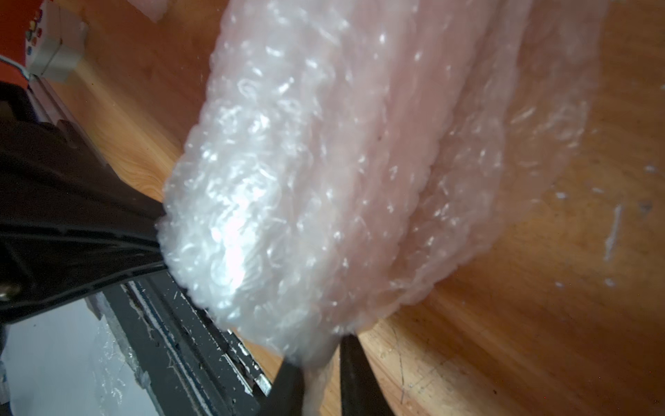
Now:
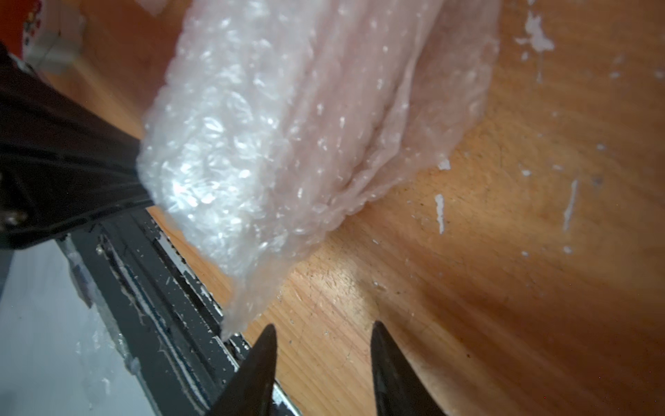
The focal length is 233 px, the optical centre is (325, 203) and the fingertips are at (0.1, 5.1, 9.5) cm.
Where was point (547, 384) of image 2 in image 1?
out of view
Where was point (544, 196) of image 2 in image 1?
[582, 221]
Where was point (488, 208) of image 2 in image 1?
[517, 233]
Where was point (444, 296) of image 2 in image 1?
[468, 326]
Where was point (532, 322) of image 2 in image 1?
[567, 359]
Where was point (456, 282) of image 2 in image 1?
[481, 312]
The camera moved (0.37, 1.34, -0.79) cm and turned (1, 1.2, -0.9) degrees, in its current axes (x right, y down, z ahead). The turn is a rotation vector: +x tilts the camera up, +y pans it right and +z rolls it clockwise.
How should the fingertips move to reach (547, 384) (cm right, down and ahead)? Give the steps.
In image 1: out of view, so can't triangulate
Estimated depth ≈ 10.0 cm
Right of the camera ≈ 9.5 cm
Down from the camera ≈ 7.3 cm
Offset = (right, down, depth) - fingertips = (9.5, 7.3, 10.0) - (0.1, 5.1, 9.5) = (9.4, 2.2, 0.5) cm
Would closing now pinch that exact spot? no
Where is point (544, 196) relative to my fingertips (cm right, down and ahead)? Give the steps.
In image 1: (582, 221)
Lens distortion: small
Without the rotation = (582, 221) rotated by (-1, -1.2, 0.9) degrees = (571, 229)
Parallax in y = 229 - 196 = 33 px
Pixels from centre = 229 - 203 = 26 px
Depth = (focal length * move down - pixels from centre * move ahead) / parallax = (233 * 1.34 - 26 * (-0.79)) / 33 = (312.22 - (-20.54)) / 33 = 332.76 / 33 = 10.1 cm
Right of the camera = (x - centre x) * depth / focal length = (544 - 325) * 10.1 / 233 = 9.5 cm
Down from the camera = (y - centre y) * depth / focal length = (196 - 203) * 10.1 / 233 = -0.3 cm
Offset = (right, down, depth) - fingertips = (9.5, -0.3, 10.1) - (0.1, 5.1, 9.5) = (9.4, -5.4, 0.6) cm
Would closing now pinch that exact spot? no
